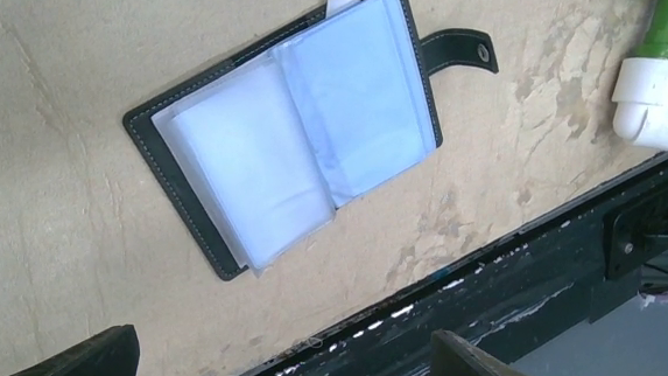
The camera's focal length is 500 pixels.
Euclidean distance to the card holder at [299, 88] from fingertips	5.8 inches
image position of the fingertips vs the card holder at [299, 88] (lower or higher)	lower
